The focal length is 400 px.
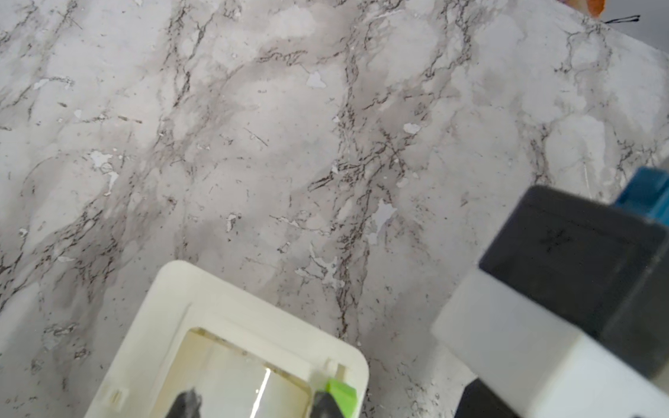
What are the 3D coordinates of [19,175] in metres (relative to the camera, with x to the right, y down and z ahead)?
(-0.189, -0.018, 0.204)

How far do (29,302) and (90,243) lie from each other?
42mm

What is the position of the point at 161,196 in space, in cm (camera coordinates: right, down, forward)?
(-10.9, -0.7, 23.3)

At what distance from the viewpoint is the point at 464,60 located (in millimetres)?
368

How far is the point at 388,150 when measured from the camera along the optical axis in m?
0.31

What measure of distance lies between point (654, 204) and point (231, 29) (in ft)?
0.90

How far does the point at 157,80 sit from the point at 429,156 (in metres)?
0.21

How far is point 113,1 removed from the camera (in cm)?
26.6

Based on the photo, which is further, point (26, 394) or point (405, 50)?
point (405, 50)

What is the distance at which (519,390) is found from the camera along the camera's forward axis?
0.302 ft

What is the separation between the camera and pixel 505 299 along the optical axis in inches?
4.02

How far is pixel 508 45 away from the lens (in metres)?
0.39

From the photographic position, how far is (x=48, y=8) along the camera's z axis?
245mm

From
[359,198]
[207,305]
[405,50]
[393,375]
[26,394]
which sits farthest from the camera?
[405,50]

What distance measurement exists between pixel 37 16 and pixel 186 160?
0.15 m

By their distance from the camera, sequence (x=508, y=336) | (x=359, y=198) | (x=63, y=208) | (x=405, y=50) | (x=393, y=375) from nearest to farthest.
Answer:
(x=508, y=336), (x=63, y=208), (x=393, y=375), (x=359, y=198), (x=405, y=50)

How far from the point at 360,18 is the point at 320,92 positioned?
0.287 feet

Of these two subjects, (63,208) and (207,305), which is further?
(63,208)

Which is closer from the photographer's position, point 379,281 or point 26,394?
point 26,394

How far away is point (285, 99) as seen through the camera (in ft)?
0.95

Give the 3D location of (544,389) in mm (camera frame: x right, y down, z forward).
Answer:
(38, 32, 89)

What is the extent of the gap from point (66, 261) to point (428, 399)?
0.728ft

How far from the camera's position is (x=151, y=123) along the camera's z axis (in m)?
0.25
